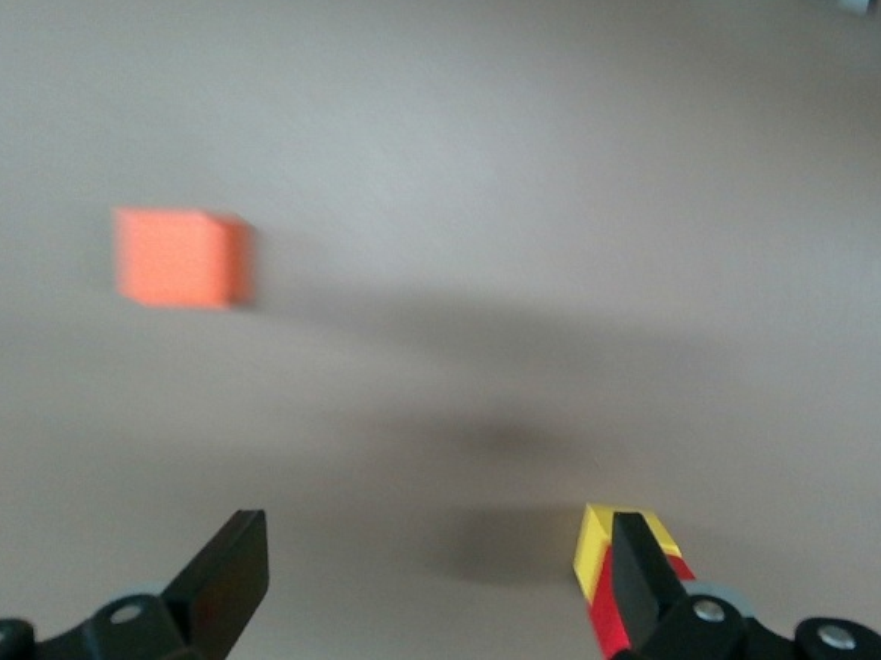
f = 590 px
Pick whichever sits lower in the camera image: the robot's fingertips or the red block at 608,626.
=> In the camera image, the red block at 608,626 appears lower than the robot's fingertips.
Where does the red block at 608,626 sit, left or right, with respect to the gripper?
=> Right.
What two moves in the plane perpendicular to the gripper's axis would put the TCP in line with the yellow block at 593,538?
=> The alignment correction needed for the yellow block at 593,538 in the gripper's frame is 87 mm to the right and 113 mm down.
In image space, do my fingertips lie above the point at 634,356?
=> No.
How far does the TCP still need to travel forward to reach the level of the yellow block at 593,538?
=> Around 214 mm to go.
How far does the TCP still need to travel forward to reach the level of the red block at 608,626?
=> Something like 152 mm.
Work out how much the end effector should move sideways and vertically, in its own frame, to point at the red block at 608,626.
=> To center the red block at 608,626 on the tool axis, the gripper moves 83 mm to the right and 133 mm down.
